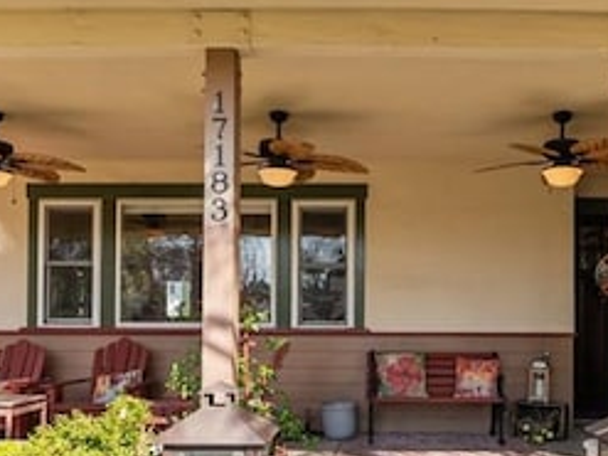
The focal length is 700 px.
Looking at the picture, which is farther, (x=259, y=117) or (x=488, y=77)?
(x=259, y=117)

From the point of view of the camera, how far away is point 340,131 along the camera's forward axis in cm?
589

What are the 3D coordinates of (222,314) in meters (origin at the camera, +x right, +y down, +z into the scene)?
(-0.37, 0.43, 3.46)

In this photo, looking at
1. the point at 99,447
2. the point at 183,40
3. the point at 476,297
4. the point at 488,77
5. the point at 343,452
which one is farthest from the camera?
the point at 476,297

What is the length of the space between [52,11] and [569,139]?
380 cm

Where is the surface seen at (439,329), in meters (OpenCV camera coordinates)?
(1.32, 0.98, 6.56)

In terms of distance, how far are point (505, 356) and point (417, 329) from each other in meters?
0.89

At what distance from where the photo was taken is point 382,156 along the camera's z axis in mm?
6685

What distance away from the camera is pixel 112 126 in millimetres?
6053

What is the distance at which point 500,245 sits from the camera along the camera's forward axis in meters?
6.60

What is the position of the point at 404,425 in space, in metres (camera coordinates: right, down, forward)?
(0.97, 1.88, 6.43)

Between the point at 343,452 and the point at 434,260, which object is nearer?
the point at 343,452

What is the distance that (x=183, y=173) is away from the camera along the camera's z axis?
7244mm

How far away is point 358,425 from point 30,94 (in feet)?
12.5

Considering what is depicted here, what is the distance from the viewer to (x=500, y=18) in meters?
3.55

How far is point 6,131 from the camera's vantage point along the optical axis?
6409mm

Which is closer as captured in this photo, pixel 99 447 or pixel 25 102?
pixel 99 447

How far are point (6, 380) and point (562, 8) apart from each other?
555cm

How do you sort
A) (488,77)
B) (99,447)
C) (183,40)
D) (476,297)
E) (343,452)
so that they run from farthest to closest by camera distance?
(476,297)
(343,452)
(488,77)
(183,40)
(99,447)

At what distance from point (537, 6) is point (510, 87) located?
4.01ft

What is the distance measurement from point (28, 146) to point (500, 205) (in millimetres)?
4386

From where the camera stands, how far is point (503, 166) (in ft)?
19.8

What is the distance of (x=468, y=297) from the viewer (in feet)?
21.5
